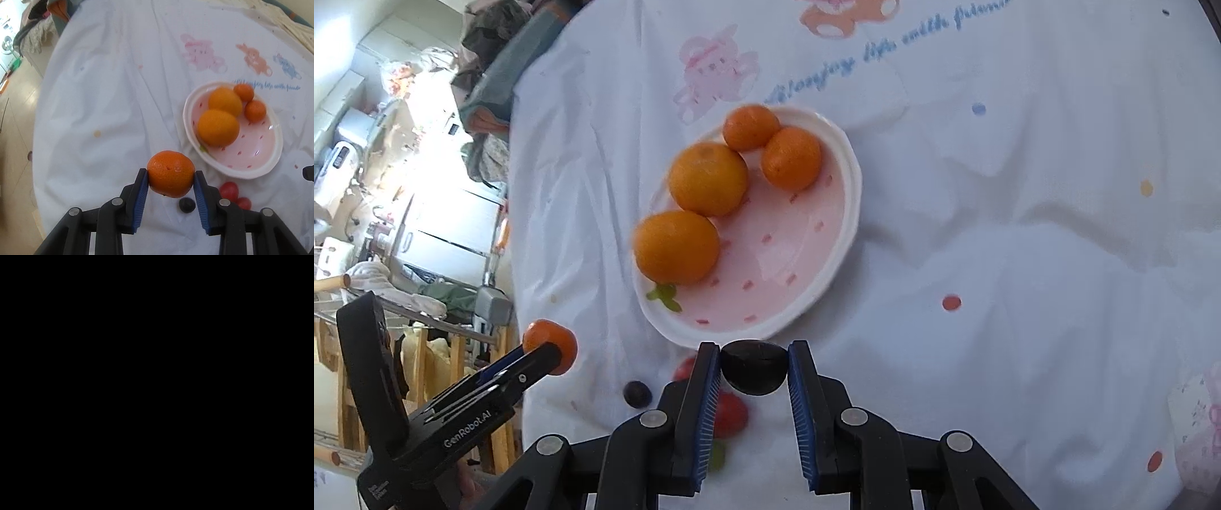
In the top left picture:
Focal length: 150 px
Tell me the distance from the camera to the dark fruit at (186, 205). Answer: Roughly 17.1 centimetres from the viewpoint.
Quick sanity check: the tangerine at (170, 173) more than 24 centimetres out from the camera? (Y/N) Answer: N
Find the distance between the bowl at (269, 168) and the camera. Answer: Estimated at 18.0 centimetres.
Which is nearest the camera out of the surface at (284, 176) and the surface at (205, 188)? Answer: Pretty sure it's the surface at (205, 188).
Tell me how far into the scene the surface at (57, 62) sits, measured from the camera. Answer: 26.9 centimetres or so.
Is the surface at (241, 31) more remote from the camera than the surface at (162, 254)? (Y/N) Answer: Y
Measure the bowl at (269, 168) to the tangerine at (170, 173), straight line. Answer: Just about 18.5 centimetres.
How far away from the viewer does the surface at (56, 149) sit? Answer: Around 19.5 centimetres.
